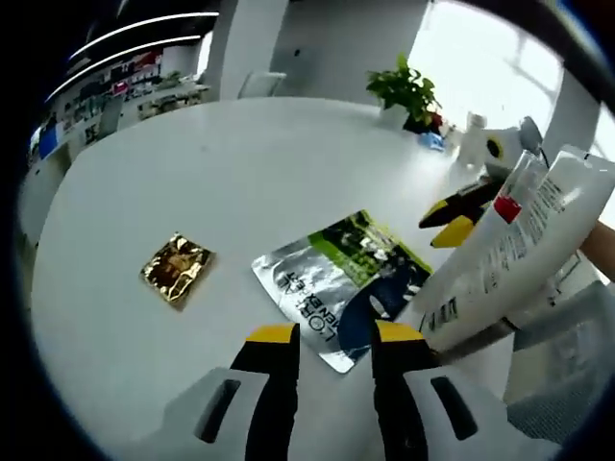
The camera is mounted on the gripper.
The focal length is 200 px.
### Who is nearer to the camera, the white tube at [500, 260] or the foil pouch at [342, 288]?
the white tube

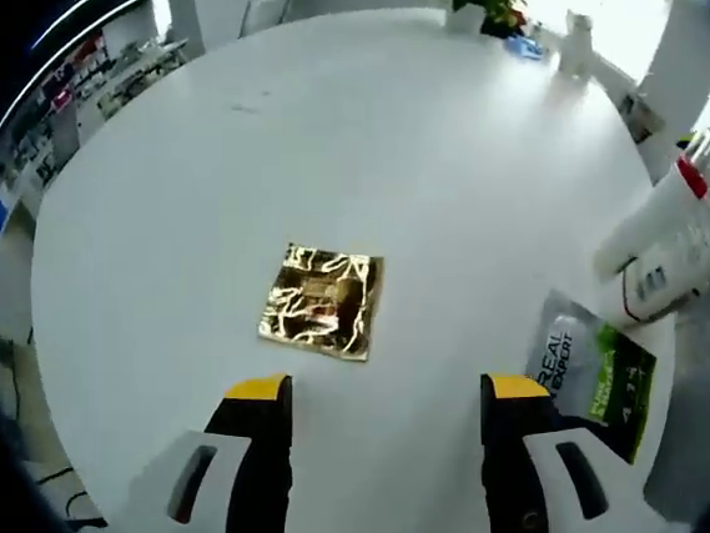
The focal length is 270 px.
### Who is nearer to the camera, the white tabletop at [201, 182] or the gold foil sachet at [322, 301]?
the gold foil sachet

